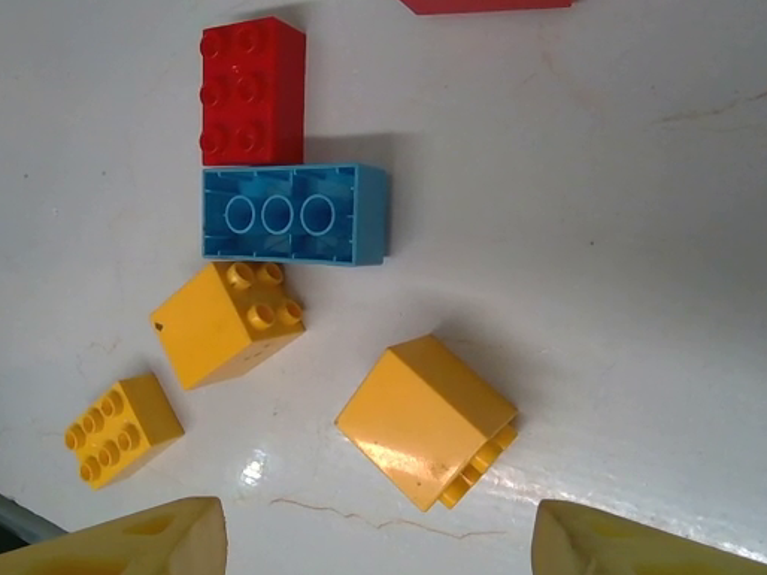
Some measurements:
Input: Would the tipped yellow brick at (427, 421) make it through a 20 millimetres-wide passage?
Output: no
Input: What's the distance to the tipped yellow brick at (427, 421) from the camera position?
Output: 0.164 metres
